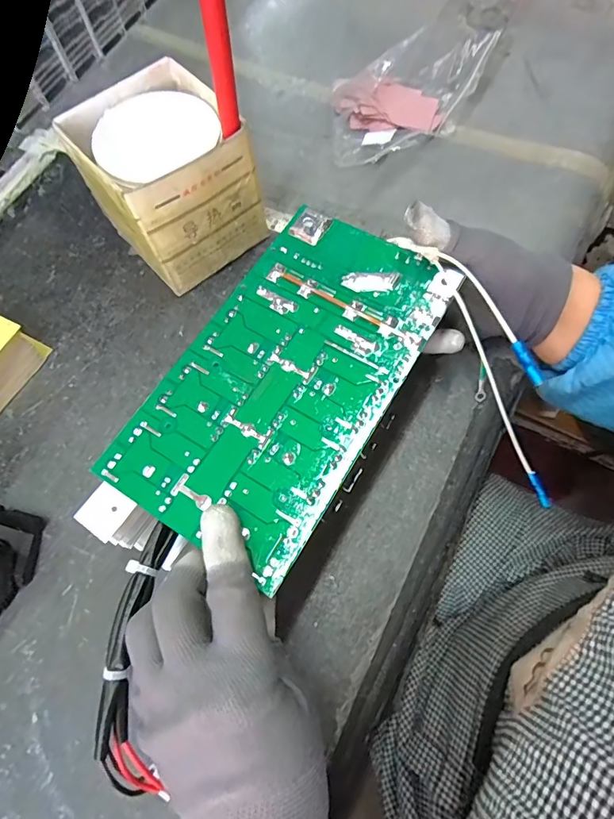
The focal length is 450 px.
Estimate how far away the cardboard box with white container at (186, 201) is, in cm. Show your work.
Opposite edges: (120, 81), (233, 261)
Actual size: about 18.0 cm
Size in the image = sqrt((233 - 120)^2 + (261 - 81)^2) = 213 px
Depth = focal length * actual size / size in the image = 450 * 18.0 / 213 = 38.0 cm
